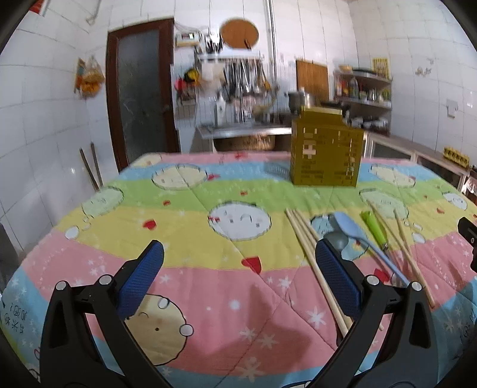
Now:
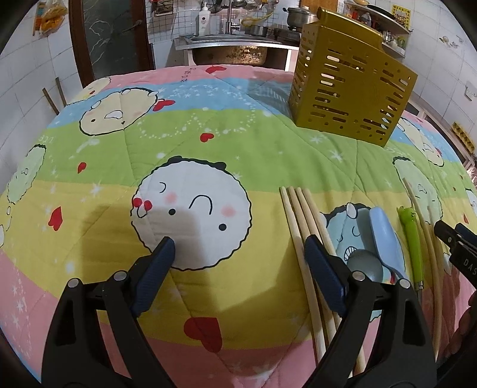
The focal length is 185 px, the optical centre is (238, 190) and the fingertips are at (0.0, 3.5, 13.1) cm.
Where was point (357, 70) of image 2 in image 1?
[323, 144]
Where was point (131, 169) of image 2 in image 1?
[202, 206]
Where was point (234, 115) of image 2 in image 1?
[257, 182]
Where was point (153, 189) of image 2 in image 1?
[219, 213]
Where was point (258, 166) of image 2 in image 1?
[272, 203]
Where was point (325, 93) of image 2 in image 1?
[307, 163]
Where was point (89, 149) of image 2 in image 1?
[169, 196]
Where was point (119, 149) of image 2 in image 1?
[192, 197]
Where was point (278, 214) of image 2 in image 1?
[284, 220]
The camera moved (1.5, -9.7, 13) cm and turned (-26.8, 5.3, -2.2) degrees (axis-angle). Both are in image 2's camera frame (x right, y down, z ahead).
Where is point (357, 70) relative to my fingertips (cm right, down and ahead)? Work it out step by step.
In image 1: (323, 144)
Lens distortion: too large to triangulate
Depth by eye ≈ 13.8 cm
Right of the camera ≈ 12.9 cm
Down from the camera ≈ -13.0 cm
Offset = (right, down, depth) - fingertips = (12.9, -13.0, 13.8) - (0.0, 3.5, 13.1) = (12.9, -16.5, 0.7) cm
If I closed now, would that point be between the fingertips? no
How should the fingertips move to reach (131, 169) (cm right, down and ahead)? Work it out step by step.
In image 1: (202, 206)
Lens distortion: large, but it mostly cancels out here
Without the rotation = (202, 206) rotated by (26.8, -5.3, 2.2) degrees = (181, 113)
Shift in y = 113 - 169 = -56 px
Pixels from centre = 113 - 190 = -77 px
Depth = (focal length * move down - pixels from centre * move ahead) / shift = (185 * (-9.7) - (-77) * 13) / (-56) = (-1794.5 - (-1001)) / (-56) = -793.5 / (-56) = 14.2 cm
Right of the camera ≈ -9.5 cm
Down from the camera ≈ -1.8 cm
Offset = (right, down, depth) - fingertips = (-9.5, -1.8, 14.2) - (0.0, 3.5, 13.1) = (-9.5, -5.3, 1.1) cm
If I closed now, would that point be between the fingertips? no
